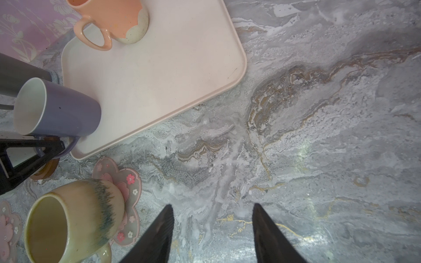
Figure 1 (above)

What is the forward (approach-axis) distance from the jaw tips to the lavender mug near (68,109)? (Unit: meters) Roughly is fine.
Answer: 0.17 m.
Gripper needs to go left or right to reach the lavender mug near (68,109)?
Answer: Left.
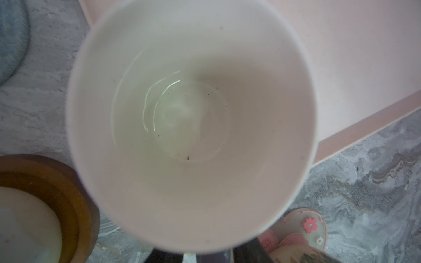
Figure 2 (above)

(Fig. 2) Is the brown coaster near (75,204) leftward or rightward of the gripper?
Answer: Left.
